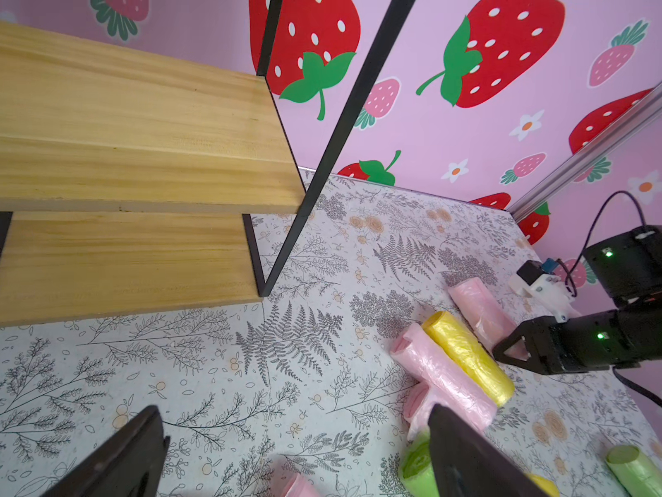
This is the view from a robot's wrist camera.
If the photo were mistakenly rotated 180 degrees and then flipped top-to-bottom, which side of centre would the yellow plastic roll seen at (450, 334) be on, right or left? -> Left
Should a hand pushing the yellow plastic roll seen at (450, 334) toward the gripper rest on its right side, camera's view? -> Yes
